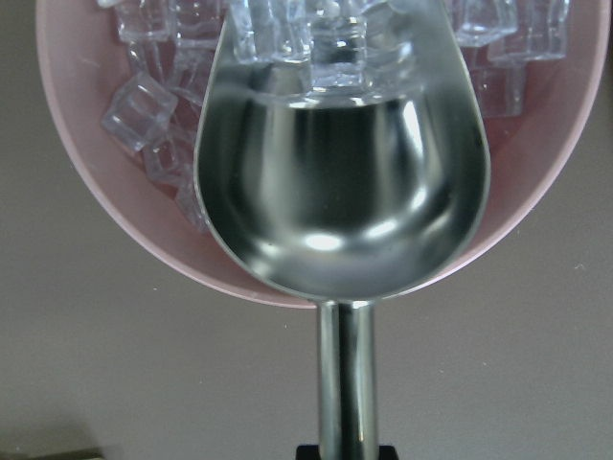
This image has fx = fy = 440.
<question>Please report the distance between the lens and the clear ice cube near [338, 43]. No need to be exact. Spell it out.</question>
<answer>six inches</answer>
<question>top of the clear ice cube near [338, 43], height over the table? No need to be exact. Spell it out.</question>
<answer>four inches</answer>
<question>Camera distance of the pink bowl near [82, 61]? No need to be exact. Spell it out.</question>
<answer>seven inches</answer>
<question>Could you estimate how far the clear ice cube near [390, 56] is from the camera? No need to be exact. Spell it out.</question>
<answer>six inches</answer>
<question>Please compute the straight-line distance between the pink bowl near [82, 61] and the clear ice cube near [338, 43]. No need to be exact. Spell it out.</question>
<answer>four inches</answer>
